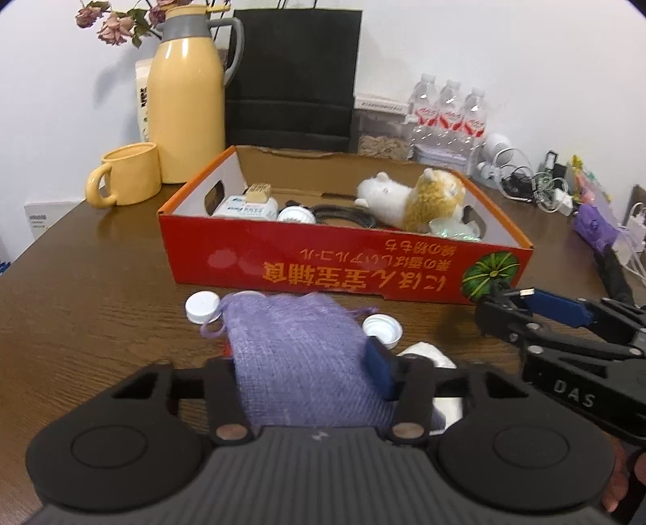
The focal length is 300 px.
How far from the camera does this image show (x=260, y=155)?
39.8 cm

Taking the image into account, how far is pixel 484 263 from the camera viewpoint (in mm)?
229

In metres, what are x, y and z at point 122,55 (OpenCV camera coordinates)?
(-0.513, -0.551, 0.496)

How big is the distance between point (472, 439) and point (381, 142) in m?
0.558

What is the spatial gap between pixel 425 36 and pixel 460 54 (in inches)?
3.60

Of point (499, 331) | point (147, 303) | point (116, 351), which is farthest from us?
point (147, 303)

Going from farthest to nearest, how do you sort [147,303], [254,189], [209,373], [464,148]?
[464,148]
[254,189]
[147,303]
[209,373]

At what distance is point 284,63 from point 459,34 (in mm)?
409

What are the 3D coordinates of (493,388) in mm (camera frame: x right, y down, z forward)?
(55, 38, 80)

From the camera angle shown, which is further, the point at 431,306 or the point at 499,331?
the point at 431,306

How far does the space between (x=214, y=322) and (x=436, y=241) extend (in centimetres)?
18.0

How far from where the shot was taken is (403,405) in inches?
2.80

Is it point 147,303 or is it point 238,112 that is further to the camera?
point 238,112

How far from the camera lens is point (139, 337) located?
0.654 feet

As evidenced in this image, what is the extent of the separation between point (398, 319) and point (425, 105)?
533 mm

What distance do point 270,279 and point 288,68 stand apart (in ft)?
1.458

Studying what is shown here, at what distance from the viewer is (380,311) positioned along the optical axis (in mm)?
246

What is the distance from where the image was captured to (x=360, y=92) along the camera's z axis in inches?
22.92

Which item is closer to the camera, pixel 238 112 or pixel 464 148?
pixel 238 112

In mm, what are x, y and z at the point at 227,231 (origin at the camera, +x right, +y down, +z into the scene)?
(-70, -28, 216)

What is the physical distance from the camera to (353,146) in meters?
0.572

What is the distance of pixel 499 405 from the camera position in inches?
2.47

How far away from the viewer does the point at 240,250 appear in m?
0.226
